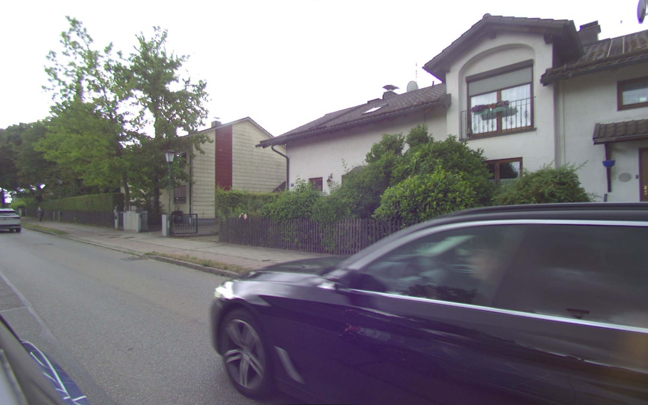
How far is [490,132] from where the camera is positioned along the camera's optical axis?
35.8 feet

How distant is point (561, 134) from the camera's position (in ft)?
31.6

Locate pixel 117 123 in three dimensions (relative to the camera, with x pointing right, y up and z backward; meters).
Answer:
(-12.84, 4.86, -21.50)

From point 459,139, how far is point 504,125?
135 centimetres

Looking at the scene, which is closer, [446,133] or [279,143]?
[446,133]

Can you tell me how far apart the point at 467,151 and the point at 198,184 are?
20.2m

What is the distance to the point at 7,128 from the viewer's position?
153 ft

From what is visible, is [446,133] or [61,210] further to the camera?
[61,210]

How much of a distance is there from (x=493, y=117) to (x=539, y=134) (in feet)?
5.75

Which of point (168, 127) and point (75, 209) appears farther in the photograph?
point (75, 209)

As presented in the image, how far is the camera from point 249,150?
28.3 meters

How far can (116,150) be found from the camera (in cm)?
2228

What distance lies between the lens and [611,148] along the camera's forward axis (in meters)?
8.44

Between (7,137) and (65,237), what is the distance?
3942cm

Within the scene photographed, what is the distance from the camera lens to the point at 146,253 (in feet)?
36.7

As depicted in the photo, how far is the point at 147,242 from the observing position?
48.1 ft

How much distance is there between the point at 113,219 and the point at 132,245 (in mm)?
10177

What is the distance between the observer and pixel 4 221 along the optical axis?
768 inches

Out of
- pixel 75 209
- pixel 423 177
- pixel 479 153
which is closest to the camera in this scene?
pixel 423 177

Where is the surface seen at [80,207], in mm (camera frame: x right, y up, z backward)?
(-19589, -486, -27688)

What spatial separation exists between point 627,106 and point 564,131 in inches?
55.1

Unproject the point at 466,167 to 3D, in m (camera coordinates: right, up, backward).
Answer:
(3.86, 0.85, -8.83)

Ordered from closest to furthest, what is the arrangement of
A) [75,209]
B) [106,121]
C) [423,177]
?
1. [423,177]
2. [106,121]
3. [75,209]
